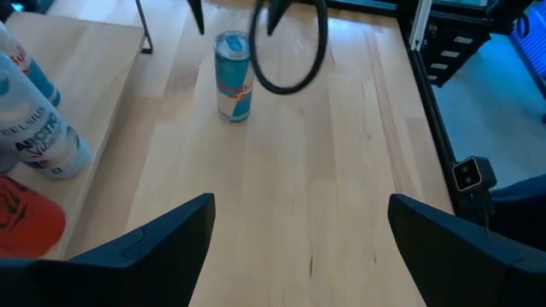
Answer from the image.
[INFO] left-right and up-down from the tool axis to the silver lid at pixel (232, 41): 6.5 cm to the left, 7.3 cm up.
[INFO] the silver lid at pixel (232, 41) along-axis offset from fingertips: 27.3 cm.
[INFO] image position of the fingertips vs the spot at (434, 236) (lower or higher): Higher.
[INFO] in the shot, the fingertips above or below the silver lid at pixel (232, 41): Below.
